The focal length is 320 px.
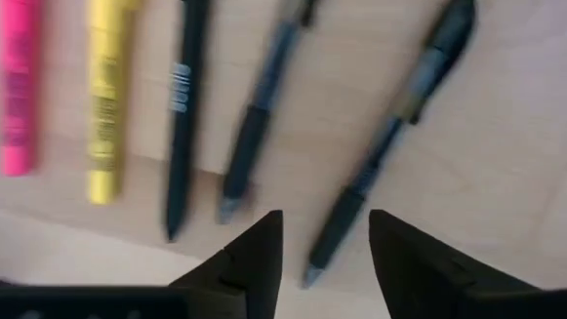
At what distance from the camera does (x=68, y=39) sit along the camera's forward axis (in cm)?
13.1

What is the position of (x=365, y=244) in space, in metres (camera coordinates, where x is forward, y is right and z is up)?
(0.146, 0.039, -0.040)

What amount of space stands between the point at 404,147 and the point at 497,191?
0.046 m

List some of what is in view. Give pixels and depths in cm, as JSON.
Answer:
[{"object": "pink marker", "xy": [18, 78], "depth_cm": 13.2}, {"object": "yellow marker", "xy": [109, 98], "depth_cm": 13.0}]

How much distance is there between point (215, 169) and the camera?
142 millimetres

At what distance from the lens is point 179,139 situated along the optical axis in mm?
133

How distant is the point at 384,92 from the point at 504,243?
3.54 inches

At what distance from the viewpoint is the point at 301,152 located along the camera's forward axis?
0.444 feet

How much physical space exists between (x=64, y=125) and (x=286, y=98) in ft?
0.327

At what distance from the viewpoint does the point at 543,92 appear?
0.386 feet

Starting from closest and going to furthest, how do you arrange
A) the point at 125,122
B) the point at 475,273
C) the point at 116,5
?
the point at 475,273 → the point at 116,5 → the point at 125,122

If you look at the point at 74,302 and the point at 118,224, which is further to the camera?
the point at 118,224

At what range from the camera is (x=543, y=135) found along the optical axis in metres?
0.122

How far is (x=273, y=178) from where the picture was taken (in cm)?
14.0

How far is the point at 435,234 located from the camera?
0.461 feet

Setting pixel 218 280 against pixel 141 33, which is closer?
pixel 218 280

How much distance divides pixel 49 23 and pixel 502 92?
7.13 inches

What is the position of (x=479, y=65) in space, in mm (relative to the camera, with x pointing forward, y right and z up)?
(117, 75, 36)
